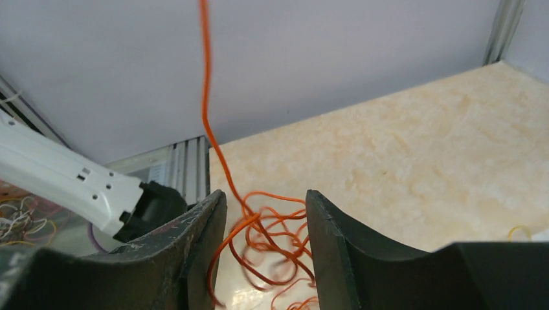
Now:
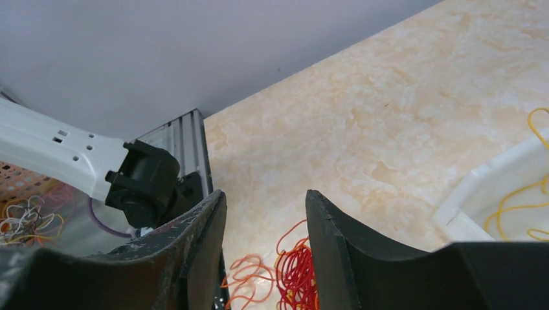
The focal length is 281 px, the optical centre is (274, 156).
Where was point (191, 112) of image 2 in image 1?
[198, 138]
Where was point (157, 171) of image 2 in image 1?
[167, 212]
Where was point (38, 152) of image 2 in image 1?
[61, 185]
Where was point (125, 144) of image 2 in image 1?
[141, 185]
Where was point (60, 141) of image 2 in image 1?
[83, 179]
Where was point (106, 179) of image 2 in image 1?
[120, 219]
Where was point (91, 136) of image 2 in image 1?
[111, 174]
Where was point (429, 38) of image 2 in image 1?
[431, 112]
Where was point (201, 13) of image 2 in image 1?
[226, 53]
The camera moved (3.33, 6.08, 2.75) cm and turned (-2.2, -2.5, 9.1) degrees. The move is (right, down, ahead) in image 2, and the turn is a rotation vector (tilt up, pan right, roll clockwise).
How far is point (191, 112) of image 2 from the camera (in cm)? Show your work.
Match in image 1: (198, 138)
Lens distortion: small
Without the rotation = (198, 138) rotated by (2.2, 2.5, -9.1) degrees = (208, 139)
Disparity in y = 139 − 112 = 27 px
Pixels from centre = 139 − 156 = -17 px
Depth = (focal length × move down − pixels from centre × move ahead) ÷ disparity = (281 × 6.08 − (-17) × 2.75) ÷ 27 = (1708.48 − (-46.75)) ÷ 27 = 1755.23 ÷ 27 = 65.0 cm
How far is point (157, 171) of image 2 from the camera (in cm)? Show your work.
Match in image 1: (167, 212)
Lens distortion: small
Without the rotation = (167, 212) rotated by (2.2, 2.5, -9.1) degrees = (191, 215)
Disparity in y = 215 − 171 = 44 px
Pixels from centre = 215 − 156 = 59 px
Depth = (focal length × move down − pixels from centre × move ahead) ÷ disparity = (281 × 6.08 − 59 × 2.75) ÷ 44 = (1708.48 − 162.25) ÷ 44 = 1546.23 ÷ 44 = 35.1 cm
